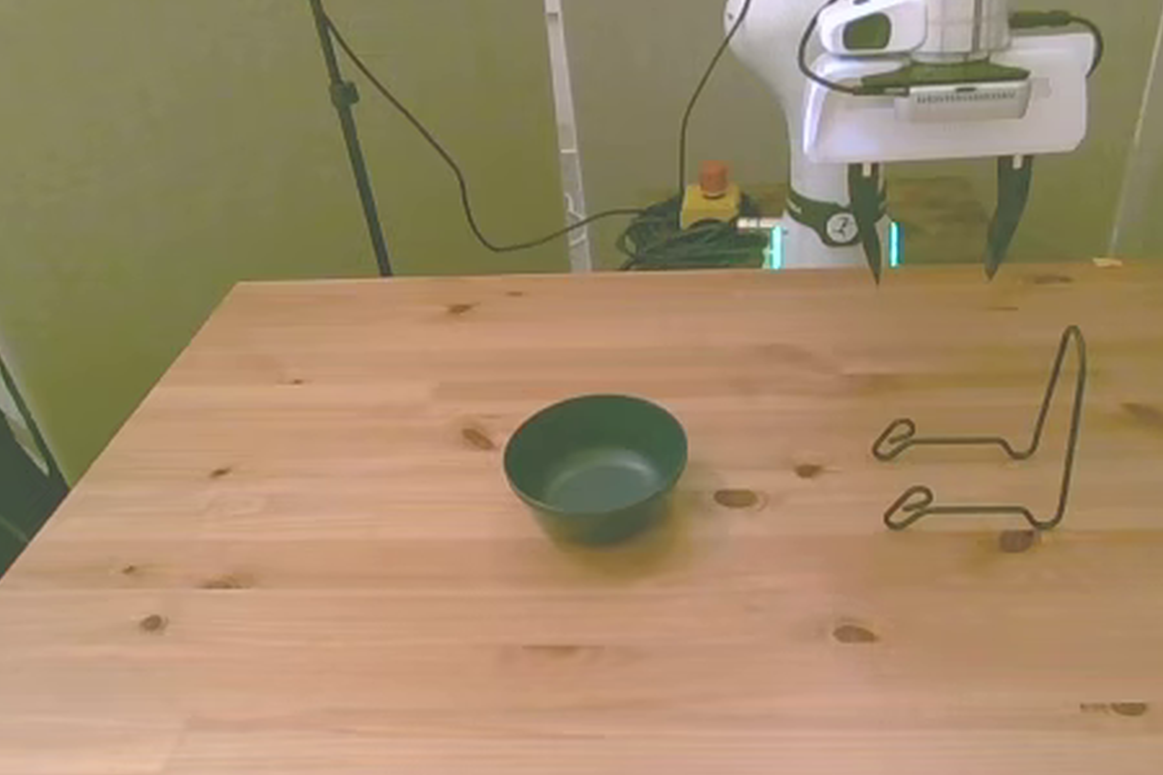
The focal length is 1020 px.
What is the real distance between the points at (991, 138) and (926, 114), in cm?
4.9
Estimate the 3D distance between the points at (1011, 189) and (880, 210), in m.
0.094
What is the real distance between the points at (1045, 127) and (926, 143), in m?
0.081
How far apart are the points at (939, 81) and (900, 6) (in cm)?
6.4
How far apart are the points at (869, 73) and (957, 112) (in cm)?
7.0
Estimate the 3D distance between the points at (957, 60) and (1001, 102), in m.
0.049
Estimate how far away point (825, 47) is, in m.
0.669
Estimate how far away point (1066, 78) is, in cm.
68.7
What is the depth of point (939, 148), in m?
0.711
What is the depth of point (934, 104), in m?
0.697
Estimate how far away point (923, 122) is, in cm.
70.3
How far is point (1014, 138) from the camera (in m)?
0.706
